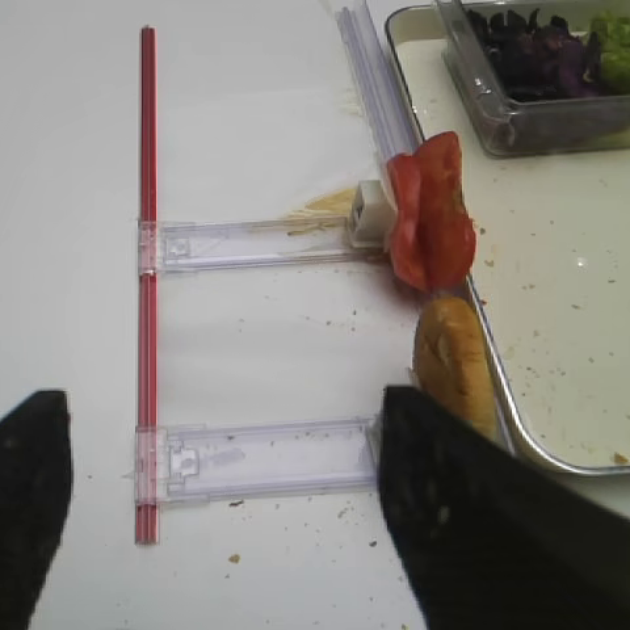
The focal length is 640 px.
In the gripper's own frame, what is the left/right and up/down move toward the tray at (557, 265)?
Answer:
right: 8.1 inches, then down: 2.5 inches
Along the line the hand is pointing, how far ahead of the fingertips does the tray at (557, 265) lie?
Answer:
10.4 inches
